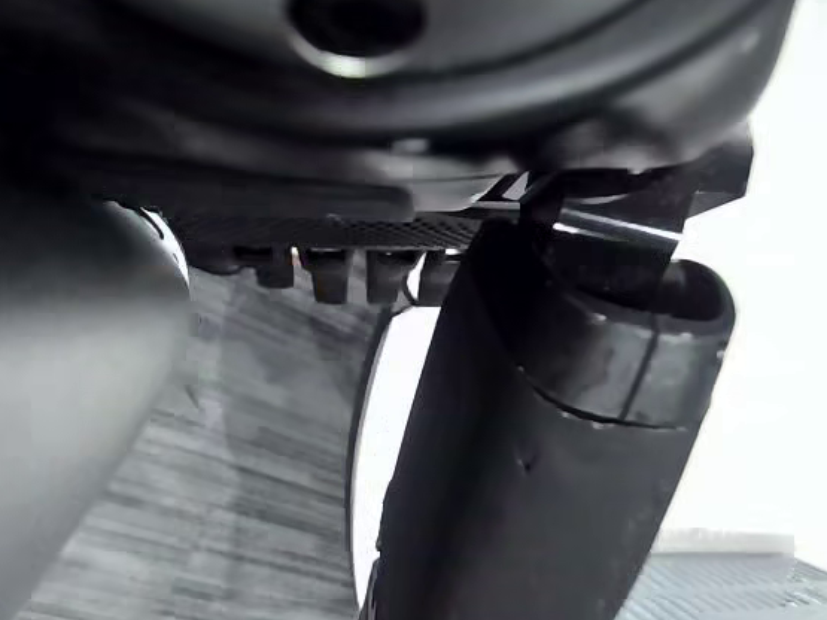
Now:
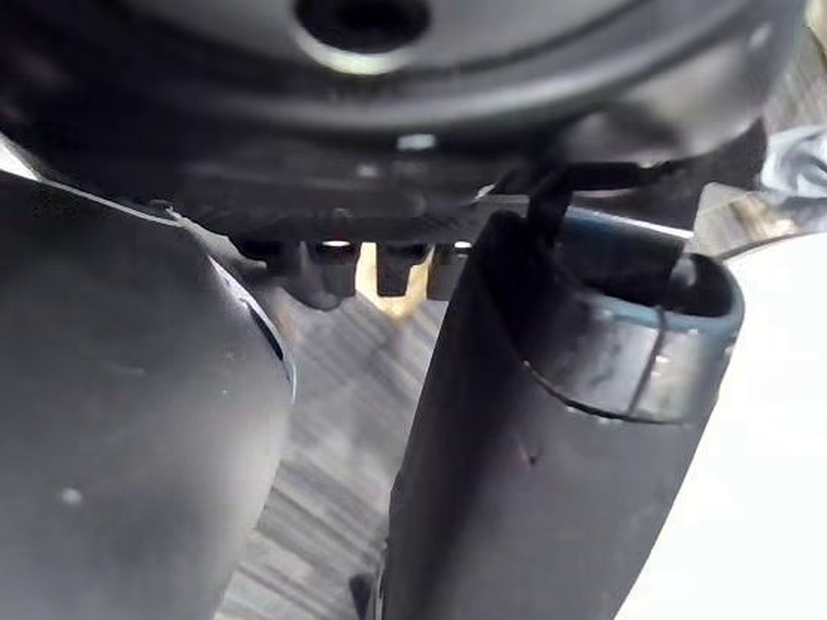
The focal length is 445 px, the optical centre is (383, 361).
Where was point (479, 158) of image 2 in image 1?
on the gripper
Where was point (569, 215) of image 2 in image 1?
moved
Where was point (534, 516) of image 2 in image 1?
moved
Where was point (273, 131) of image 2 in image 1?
on the gripper
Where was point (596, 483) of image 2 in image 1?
moved
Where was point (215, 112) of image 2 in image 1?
on the gripper
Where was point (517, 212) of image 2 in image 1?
on the gripper
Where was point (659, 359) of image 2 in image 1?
moved
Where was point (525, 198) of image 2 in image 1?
on the gripper
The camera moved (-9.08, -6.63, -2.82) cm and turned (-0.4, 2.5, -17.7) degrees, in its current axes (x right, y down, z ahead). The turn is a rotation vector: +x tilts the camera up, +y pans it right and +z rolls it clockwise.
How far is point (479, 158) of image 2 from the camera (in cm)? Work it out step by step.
In image 1: it moves with the camera, so can't triangulate
Depth ≈ 5.0 cm
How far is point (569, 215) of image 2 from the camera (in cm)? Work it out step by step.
In image 1: it moved, so can't triangulate
Depth ≈ 5.2 cm
